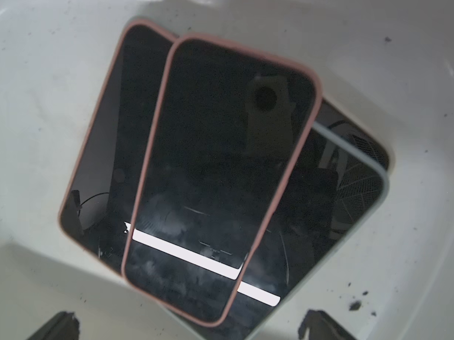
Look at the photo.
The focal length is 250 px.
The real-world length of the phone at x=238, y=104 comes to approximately 15.6 cm.
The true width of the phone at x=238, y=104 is 7.9 cm.
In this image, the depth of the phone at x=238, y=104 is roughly 12.6 cm.
